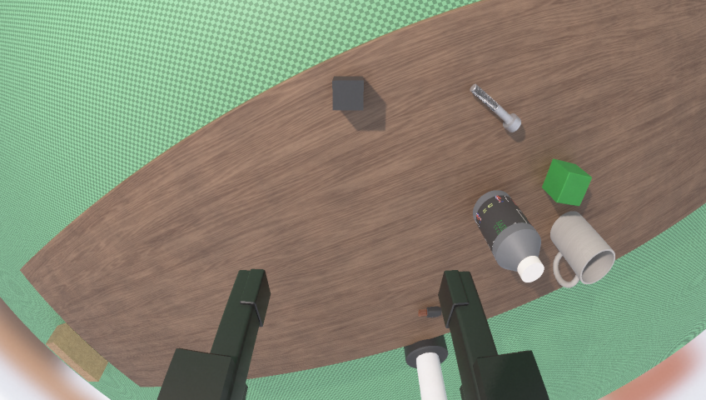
Query: Compute the depth of the bottle at (509, 234) in camera coordinates. In inches, please.
Result: Around 14.0 inches
Query: depth from camera for the mug at (580, 250)
In inches, please.
Result: Around 15.5 inches
Query: Looking at this photo, is the bolt at (507, 117) farther from the camera than the plug at (430, 312)? Answer yes or no.
Result: No
